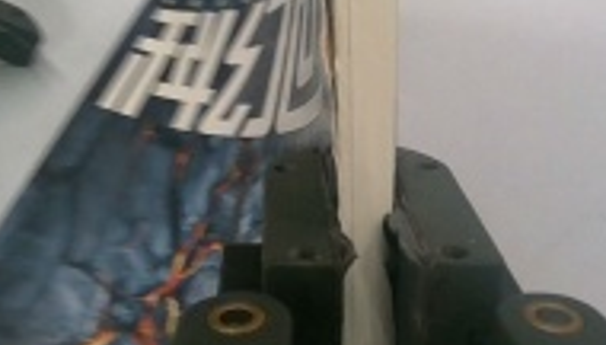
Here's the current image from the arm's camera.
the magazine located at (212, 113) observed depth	22.0 centimetres
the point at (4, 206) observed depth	22.2 centimetres
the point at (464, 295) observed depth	7.5 centimetres
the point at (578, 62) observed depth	20.4 centimetres
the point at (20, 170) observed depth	22.7 centimetres
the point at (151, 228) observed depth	20.1 centimetres
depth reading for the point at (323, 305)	7.6 centimetres
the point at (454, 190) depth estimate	9.0 centimetres
